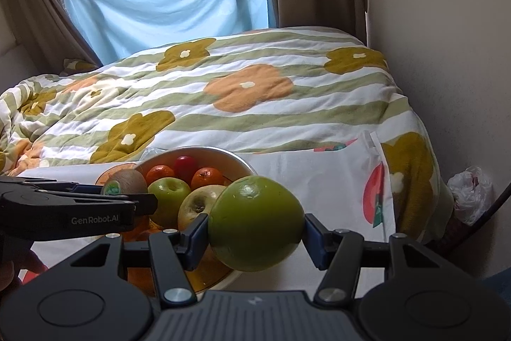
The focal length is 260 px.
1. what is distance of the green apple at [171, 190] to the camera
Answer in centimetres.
It's roughly 25.3 centimetres from the lens.
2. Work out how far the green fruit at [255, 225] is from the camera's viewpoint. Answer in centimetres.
The green fruit at [255, 225] sits about 11.3 centimetres away.
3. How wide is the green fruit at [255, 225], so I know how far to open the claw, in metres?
Best guess: 0.045 metres.
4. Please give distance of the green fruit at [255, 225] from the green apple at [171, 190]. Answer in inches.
Looks like 6.4 inches.
